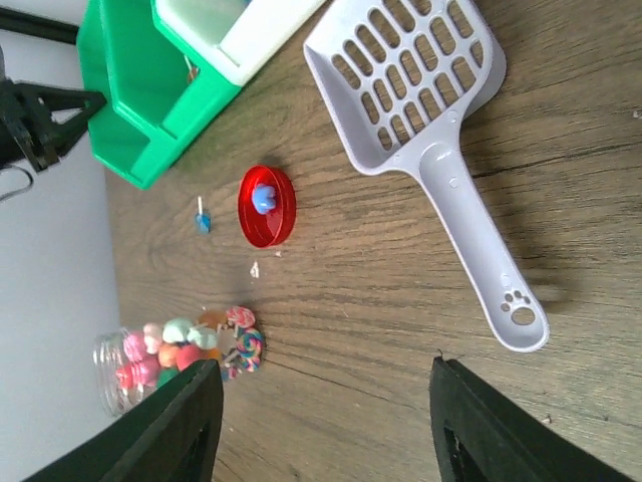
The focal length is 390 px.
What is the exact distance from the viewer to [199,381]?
80 mm

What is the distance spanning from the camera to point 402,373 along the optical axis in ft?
0.743

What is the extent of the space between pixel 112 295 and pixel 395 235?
0.712 m

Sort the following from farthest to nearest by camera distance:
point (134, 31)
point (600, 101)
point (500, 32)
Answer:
1. point (134, 31)
2. point (500, 32)
3. point (600, 101)

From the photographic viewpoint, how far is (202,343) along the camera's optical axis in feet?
1.014

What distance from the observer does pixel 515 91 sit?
0.167 metres

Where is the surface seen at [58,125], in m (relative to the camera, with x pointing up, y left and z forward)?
(0.123, 0.276, 0.411)

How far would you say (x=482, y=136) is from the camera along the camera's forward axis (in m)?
0.180

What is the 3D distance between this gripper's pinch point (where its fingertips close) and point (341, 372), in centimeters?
18.1

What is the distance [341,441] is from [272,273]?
0.135 m

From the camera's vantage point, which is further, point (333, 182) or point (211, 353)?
point (211, 353)

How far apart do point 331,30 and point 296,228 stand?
0.133 meters

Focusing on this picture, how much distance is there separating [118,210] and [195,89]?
1.449 feet

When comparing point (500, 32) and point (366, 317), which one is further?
point (366, 317)

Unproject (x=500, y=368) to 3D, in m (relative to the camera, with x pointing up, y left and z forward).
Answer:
(-0.060, -0.085, 0.182)

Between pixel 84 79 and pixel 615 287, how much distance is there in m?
0.534

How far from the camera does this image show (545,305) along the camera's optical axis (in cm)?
16.5

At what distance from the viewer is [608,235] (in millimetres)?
146

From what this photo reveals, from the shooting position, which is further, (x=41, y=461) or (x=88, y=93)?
(x=41, y=461)

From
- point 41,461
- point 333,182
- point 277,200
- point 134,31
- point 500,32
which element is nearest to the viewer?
point 500,32

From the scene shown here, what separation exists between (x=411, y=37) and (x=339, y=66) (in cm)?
5.3

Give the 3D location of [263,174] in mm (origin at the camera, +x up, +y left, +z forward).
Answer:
(52, 43, 305)

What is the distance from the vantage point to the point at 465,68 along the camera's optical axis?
7.19 inches

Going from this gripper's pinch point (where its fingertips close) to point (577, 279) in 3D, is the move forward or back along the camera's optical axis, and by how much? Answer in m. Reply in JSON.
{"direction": "forward", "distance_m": 0.060}

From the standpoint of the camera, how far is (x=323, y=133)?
0.262m

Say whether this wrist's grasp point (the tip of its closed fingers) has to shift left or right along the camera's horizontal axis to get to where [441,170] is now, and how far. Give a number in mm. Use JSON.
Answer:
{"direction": "right", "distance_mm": 53}

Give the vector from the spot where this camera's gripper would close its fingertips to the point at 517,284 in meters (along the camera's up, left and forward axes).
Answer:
(0.017, -0.077, 0.059)
